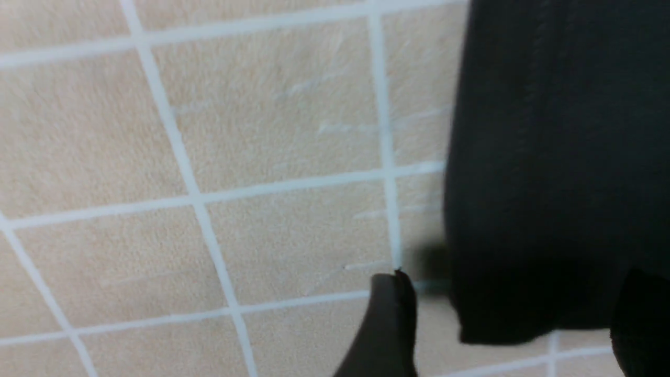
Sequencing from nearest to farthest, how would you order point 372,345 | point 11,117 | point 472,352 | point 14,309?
point 372,345, point 11,117, point 14,309, point 472,352

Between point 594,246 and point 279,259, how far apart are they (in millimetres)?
85

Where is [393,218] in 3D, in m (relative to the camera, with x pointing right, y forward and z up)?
(0.015, 0.124, -0.006)

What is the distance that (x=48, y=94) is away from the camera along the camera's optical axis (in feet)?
0.334

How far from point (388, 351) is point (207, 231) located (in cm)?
6.4

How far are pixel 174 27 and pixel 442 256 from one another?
0.088 metres

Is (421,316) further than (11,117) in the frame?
Yes

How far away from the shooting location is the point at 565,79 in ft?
0.341

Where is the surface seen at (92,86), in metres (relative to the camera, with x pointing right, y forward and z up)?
(-0.052, 0.101, 0.023)

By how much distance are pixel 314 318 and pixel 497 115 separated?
0.078 meters

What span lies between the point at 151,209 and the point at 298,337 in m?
0.060

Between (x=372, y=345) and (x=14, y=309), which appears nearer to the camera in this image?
(x=372, y=345)

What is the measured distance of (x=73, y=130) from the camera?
0.106 metres

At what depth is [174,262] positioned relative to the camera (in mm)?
128

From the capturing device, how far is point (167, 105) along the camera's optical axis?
105mm

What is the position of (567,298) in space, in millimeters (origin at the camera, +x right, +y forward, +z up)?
(67, 138, -30)

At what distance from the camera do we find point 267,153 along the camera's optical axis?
0.369 feet

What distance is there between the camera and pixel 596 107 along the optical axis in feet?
0.353

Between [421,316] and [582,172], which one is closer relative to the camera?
[582,172]

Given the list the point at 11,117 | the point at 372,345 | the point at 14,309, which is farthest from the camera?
the point at 14,309

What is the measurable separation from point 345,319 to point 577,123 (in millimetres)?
83

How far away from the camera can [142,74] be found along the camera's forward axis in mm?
101

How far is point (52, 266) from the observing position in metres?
0.126
